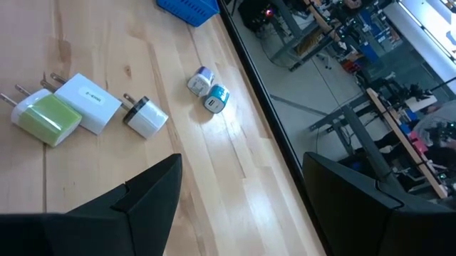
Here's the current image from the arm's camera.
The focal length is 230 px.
### Gripper needs to go left or right to reach the white charger @ (92,102)? Reply in plain English.
For alignment with the white charger @ (92,102), the direction of travel is left.

### Gripper needs to go left or right to reach the green charger @ (43,116)? Reply in plain English.
For alignment with the green charger @ (43,116), the direction of travel is left.

### Gripper needs to go left or right to reach the white plug @ (146,118)? Reply in plain English.
For alignment with the white plug @ (146,118), the direction of travel is left.

### How much up-down offset separates the white charger @ (92,102) from the TCP's approach line in the tool frame? Reply in plain English.
According to the wrist camera, the white charger @ (92,102) sits relative to the claw's center line at 0.3 cm up.

### what's the forward distance to the green charger @ (43,116) from the fingertips along the tool axis
Reply in plain English.
Ignoring sideways offset, the green charger @ (43,116) is ahead of the fingertips along the tool axis by 6.5 cm.

### wrist camera vertical offset from the tool axis to the green charger @ (43,116)
Reply in plain English.
In gripper coordinates, the vertical delta from the gripper's pointing axis to the green charger @ (43,116) is 0.3 cm up.

### Robot, how far forward along the gripper's pointing direction is the white charger @ (92,102) from your fingertips? Reply in plain English.
The approach-axis offset between the TCP and the white charger @ (92,102) is 10.6 cm.

